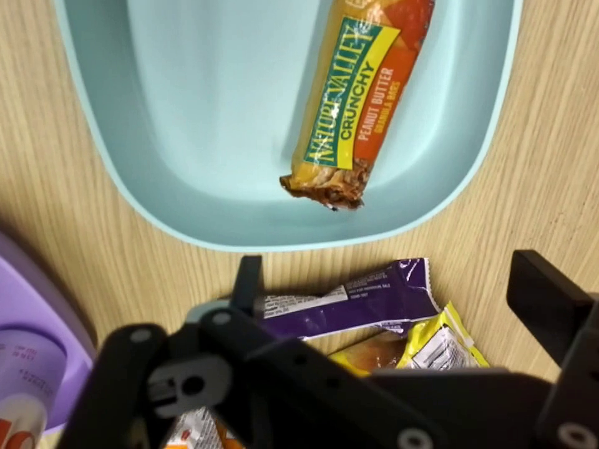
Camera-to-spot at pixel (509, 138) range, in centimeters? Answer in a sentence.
Looking through the camera, the spot at pixel (509, 138) is about 25 centimetres away.
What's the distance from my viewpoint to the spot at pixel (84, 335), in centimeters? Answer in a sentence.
As far as I can tell, the spot at pixel (84, 335) is 28 centimetres from the camera.
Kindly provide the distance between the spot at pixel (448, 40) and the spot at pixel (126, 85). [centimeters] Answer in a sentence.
As the crow flies, the spot at pixel (448, 40) to the spot at pixel (126, 85) is 16 centimetres.
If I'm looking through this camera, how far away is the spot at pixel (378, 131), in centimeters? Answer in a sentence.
The camera is separated from the spot at pixel (378, 131) by 21 centimetres.
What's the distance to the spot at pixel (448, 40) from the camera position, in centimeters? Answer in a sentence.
The distance from the camera to the spot at pixel (448, 40) is 22 centimetres.
